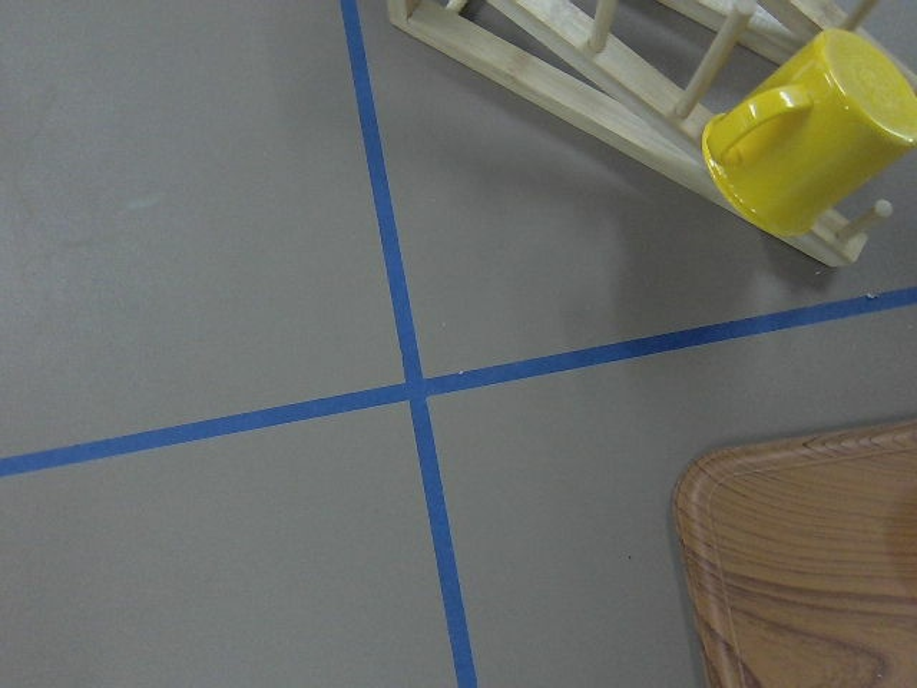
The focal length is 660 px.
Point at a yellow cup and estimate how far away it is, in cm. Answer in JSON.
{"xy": [833, 118], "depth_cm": 28.2}
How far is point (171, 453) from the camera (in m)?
0.371
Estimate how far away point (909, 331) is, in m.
0.376
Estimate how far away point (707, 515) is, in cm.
34.7
